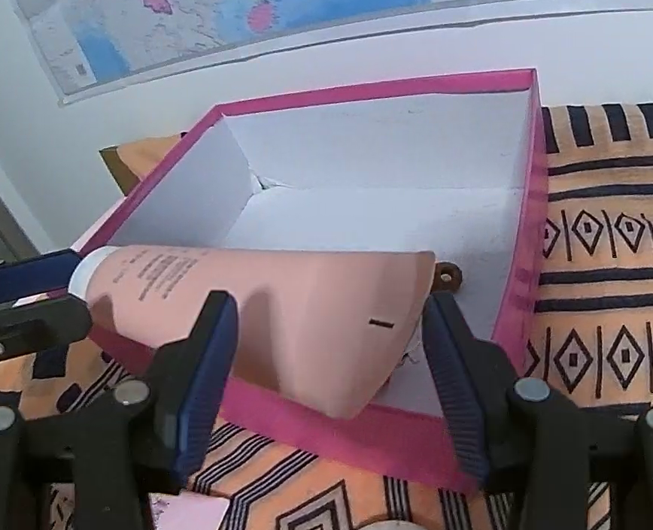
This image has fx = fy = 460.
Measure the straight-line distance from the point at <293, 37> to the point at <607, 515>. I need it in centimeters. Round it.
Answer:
43
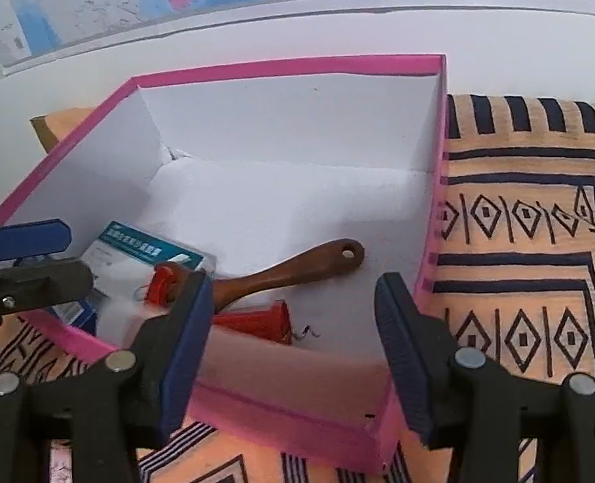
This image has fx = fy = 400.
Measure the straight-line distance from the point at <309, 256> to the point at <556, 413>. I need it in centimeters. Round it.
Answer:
21
